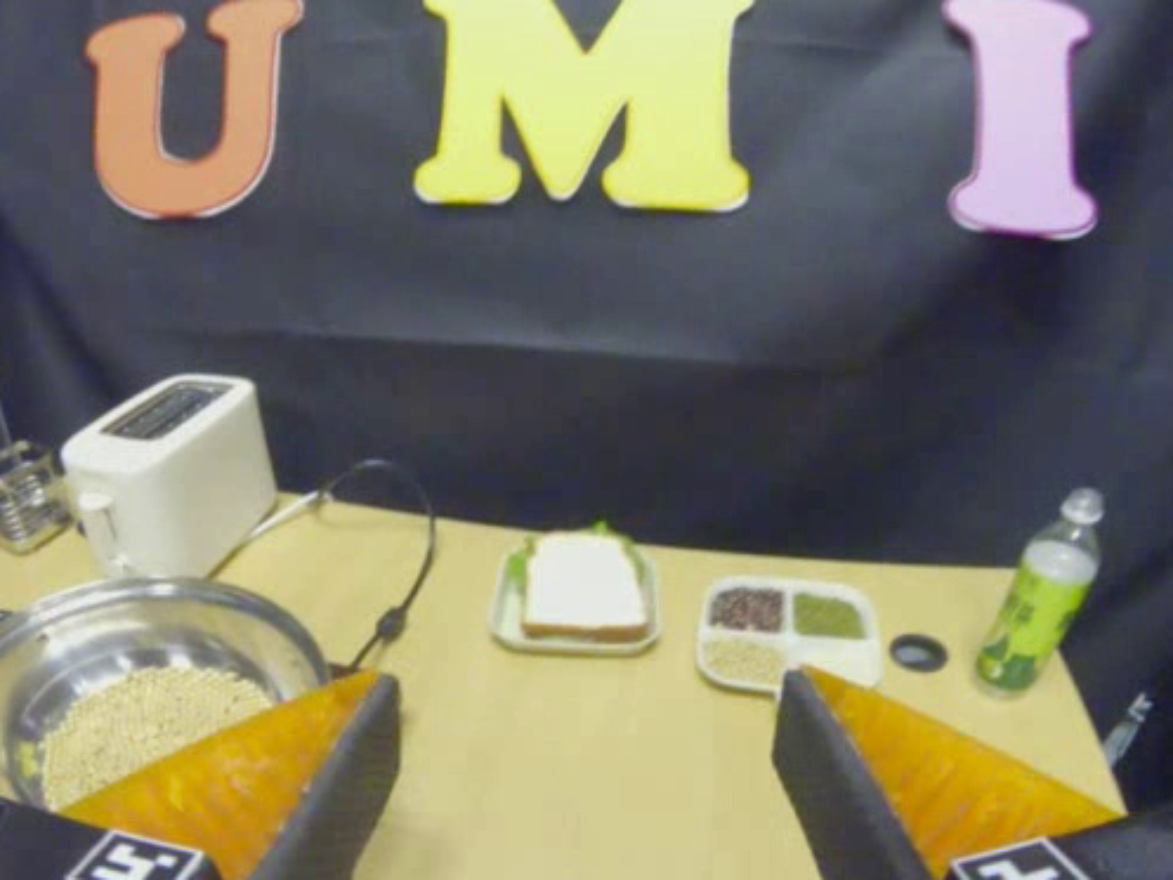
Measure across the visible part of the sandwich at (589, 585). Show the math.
Real size: about 10.4 cm
Edges: (525, 585), (643, 585)
Apparent size = 643 - 525 = 118 px
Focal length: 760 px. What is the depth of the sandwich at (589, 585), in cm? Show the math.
Distance = focal length * real size / apparent size = 760 * 10.4 / 118 = 67.0 cm
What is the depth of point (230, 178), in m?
0.792
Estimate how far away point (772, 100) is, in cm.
71.2
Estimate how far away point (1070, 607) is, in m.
0.475
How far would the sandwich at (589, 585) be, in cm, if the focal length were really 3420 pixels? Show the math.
Distance = focal length * real size / apparent size = 3420 * 10.4 / 118 = 301.4 cm
